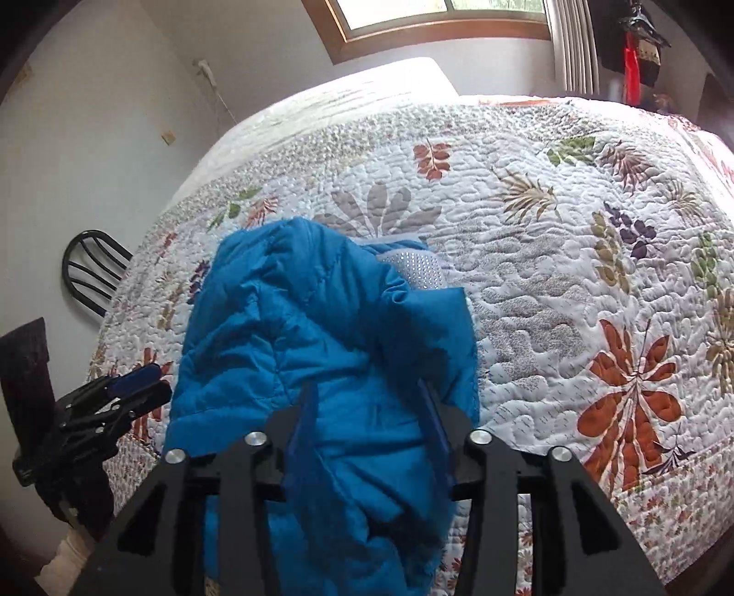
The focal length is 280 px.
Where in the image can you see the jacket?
[285,344]

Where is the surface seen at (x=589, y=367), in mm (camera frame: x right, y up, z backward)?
(166, -41, -158)

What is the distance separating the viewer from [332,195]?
0.364 meters

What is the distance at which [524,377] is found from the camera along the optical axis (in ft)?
0.582

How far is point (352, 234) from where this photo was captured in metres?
0.307

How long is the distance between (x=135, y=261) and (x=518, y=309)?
932mm

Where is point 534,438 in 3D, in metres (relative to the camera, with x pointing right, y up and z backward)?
(0.116, -0.087, -0.155)

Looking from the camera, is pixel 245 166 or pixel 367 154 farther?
pixel 245 166

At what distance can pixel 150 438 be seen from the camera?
26.9cm

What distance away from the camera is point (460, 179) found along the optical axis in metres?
0.298

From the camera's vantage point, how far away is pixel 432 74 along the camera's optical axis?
58.1 centimetres

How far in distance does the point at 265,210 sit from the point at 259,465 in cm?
42.7

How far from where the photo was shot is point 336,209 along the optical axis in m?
0.342

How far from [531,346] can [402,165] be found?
11.58 inches

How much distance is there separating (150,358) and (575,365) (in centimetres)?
53.6

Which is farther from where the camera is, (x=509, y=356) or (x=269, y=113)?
(x=269, y=113)

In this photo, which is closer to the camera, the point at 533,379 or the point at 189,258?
the point at 533,379

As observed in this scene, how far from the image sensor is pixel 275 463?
6.5 cm
